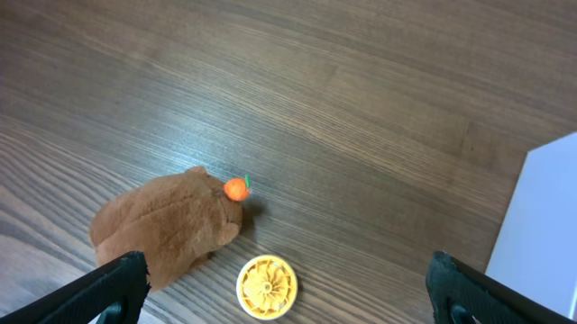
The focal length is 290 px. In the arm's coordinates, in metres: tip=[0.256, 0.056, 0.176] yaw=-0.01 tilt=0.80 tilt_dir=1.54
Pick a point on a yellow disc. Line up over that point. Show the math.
Yellow disc: at (267, 278)
Going straight down, the gripper lands at: (282, 267)
Offset right in the picture ≈ -0.012 m
Offset up in the picture ≈ -0.009 m
Picture right, in the arm's axes = (cos(yaw), sin(yaw)) = (cos(-0.01), sin(-0.01)) = (1.000, -0.010)
Picture up, in the arm's axes = (-sin(yaw), cos(yaw)) = (0.010, 1.000)
Move = offset right × picture right + offset up × picture up = -0.012 × (1.000, -0.010) + (-0.009) × (0.010, 1.000) = (-0.012, -0.009) m
New position = tip + move = (0.256, 0.056) + (-0.012, -0.009) = (0.244, 0.047) m
Length of the move = √((-0.012)² + (-0.009)²) = 0.015 m
Lined up before the move (within 0.02 m)? 0.015 < 0.02, so yes
